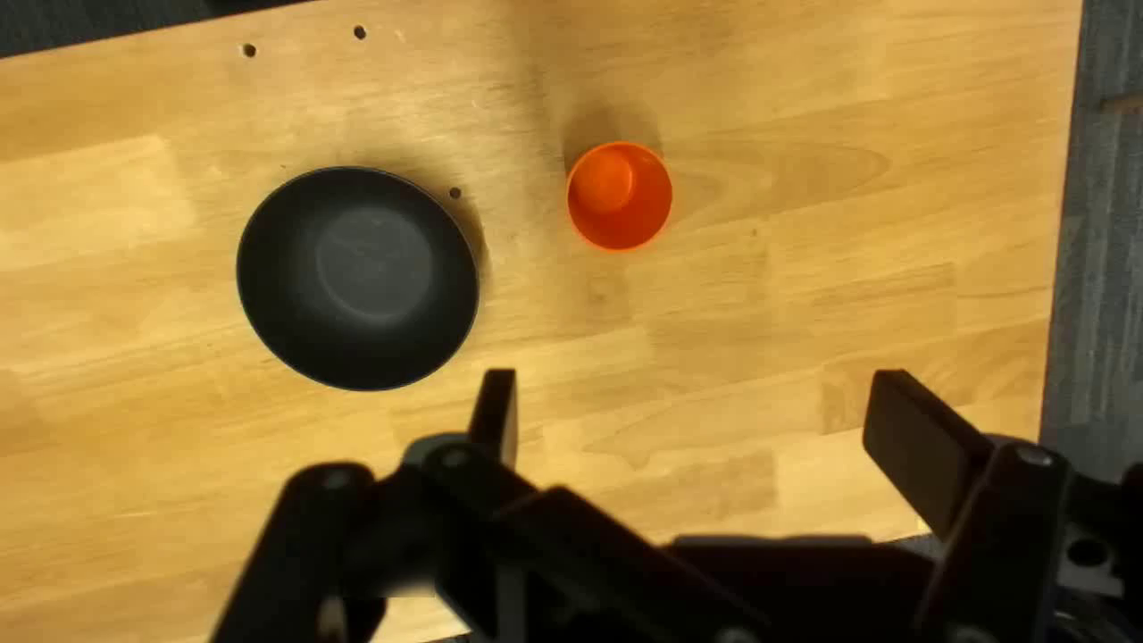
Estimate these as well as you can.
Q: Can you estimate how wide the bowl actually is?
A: 0.170 m.
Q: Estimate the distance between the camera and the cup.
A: 0.519 m.
